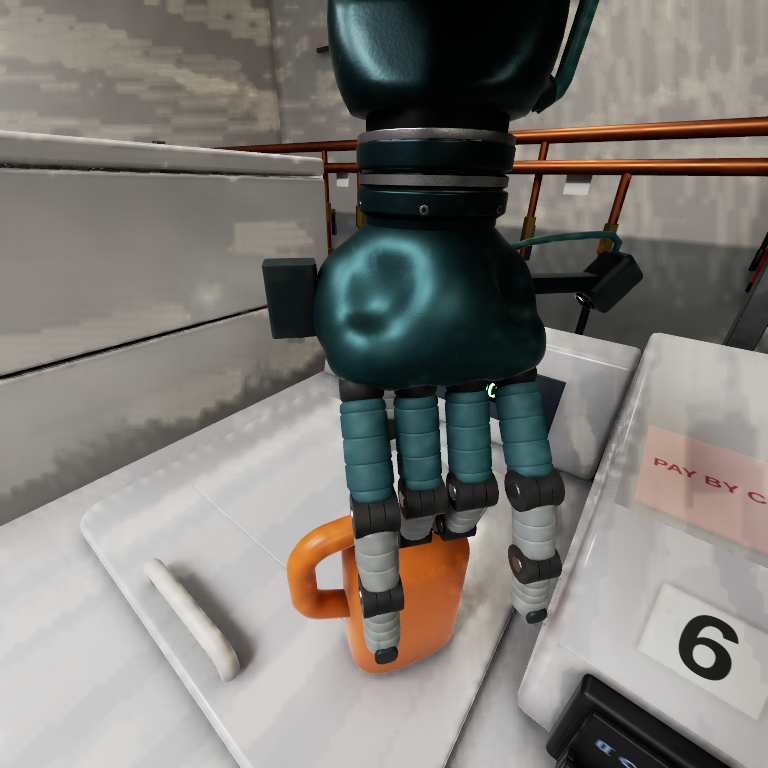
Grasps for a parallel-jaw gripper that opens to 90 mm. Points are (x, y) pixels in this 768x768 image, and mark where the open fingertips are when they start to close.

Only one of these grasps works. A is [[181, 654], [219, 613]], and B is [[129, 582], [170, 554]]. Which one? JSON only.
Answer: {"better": "A", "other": "slips"}

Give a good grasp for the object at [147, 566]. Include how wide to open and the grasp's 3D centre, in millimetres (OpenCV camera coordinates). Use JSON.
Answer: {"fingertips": [[168, 637], [211, 601]], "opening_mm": 36, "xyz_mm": [-162, 196, 301]}

